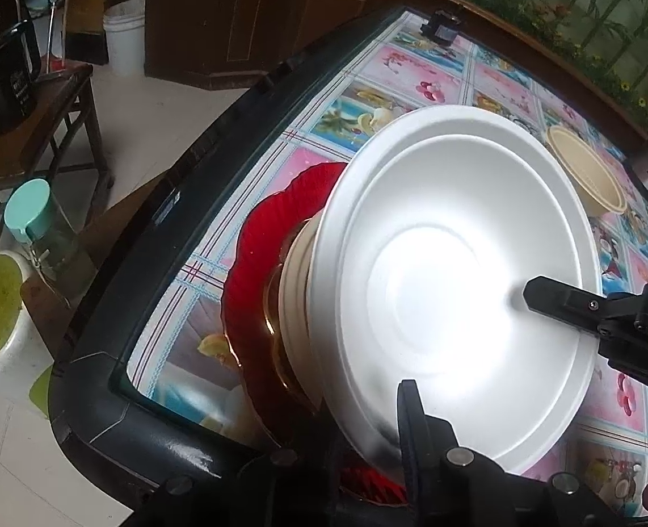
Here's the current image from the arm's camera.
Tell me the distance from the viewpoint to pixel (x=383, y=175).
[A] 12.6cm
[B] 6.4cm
[A] 12.6cm
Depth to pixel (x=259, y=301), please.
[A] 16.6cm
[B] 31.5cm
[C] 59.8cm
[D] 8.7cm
[A] 16.6cm
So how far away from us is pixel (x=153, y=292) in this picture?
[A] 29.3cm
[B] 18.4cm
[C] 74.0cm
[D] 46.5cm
[B] 18.4cm
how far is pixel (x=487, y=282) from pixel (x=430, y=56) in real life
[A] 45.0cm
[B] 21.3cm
[A] 45.0cm
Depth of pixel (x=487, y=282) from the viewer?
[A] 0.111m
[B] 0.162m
[B] 0.162m
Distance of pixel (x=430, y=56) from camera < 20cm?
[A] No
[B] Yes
[A] No
